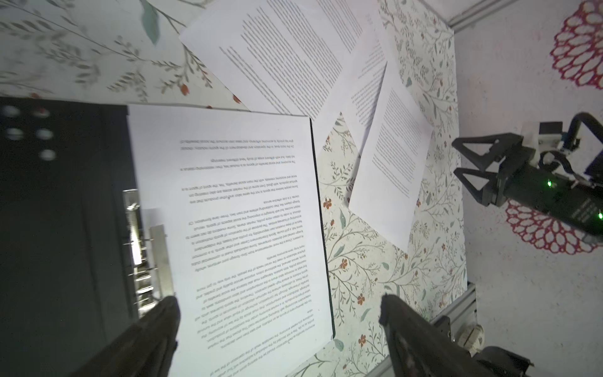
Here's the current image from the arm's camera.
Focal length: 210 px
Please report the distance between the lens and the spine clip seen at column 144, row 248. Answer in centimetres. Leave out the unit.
19.0
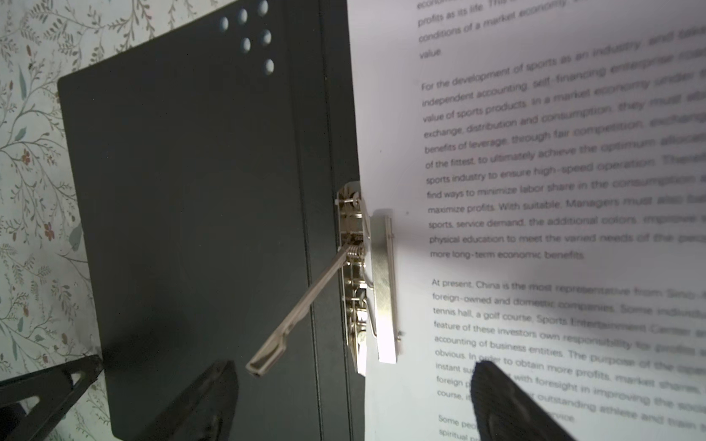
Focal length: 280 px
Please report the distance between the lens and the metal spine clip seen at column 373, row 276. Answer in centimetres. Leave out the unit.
14.9
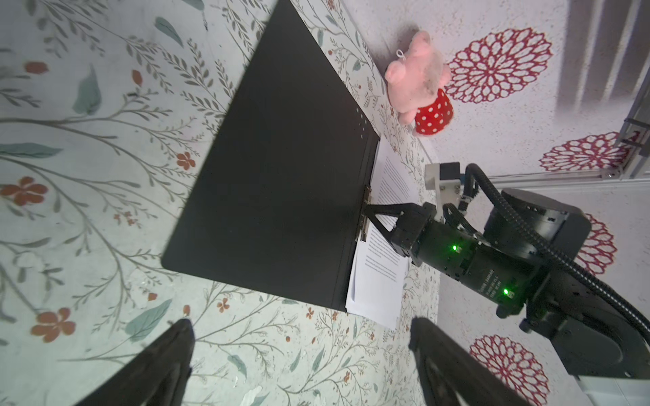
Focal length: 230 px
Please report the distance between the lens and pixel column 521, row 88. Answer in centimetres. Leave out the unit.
48.1
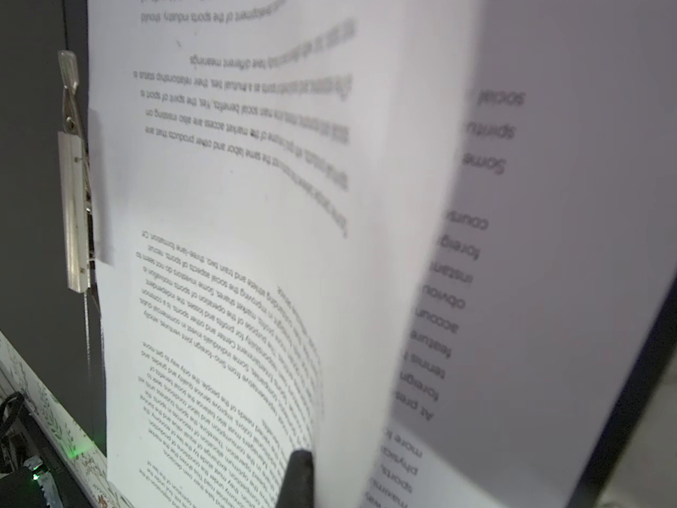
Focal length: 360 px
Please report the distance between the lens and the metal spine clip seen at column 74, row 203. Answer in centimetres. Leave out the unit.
15.5
